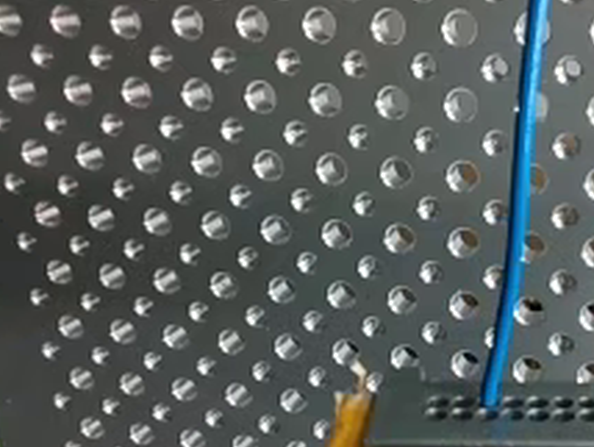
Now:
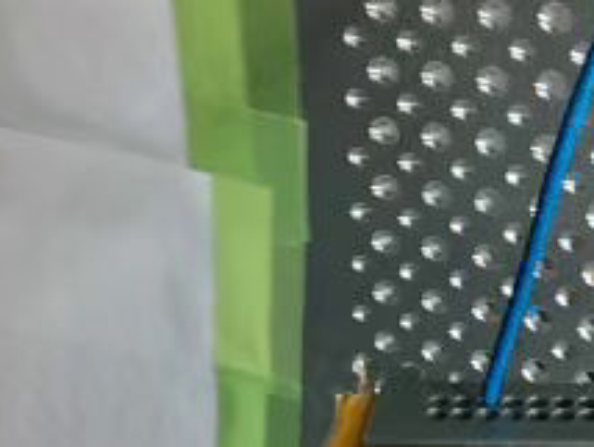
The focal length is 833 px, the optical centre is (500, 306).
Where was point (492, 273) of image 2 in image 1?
[153, 176]
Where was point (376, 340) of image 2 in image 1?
[45, 269]
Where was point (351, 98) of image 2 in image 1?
out of view
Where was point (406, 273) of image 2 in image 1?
[62, 187]
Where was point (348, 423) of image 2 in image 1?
on the gripper
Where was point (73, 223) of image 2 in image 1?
out of view
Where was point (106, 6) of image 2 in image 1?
out of view
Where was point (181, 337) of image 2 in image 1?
out of view
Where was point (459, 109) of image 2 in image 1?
out of view
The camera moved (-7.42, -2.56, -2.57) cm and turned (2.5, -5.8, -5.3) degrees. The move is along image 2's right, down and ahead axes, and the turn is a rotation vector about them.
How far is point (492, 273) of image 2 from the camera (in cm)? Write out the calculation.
Same point in image 1: (153, 176)
Lens distortion: small
With the camera's turn undone = (153, 176) rotated by (-2.5, 5.8, 5.3) degrees = (261, 191)
Disparity in x = 261 - 492 = -231 px
Pixels from centre = 261 - 500 = -239 px
Depth = (focal length * move right - pixels from centre * move ahead) / disparity = (833 * (-7.42) - (-239) * (-2.57)) / (-231) = (-6180.86 - 614.23) / (-231) = -6795.09 / (-231) = 29.4 cm
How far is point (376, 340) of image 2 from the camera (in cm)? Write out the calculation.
Same point in image 1: (45, 269)
Lens distortion: small
With the camera's turn undone = (45, 269) rotated by (-2.5, 5.8, 5.3) degrees = (153, 270)
Disparity in x = 153 - 376 = -223 px
Pixels from centre = 153 - 500 = -347 px
Depth = (focal length * move right - pixels from centre * move ahead) / disparity = (833 * (-7.42) - (-347) * (-2.57)) / (-223) = (-6180.86 - 891.79) / (-223) = -7072.65 / (-223) = 31.7 cm
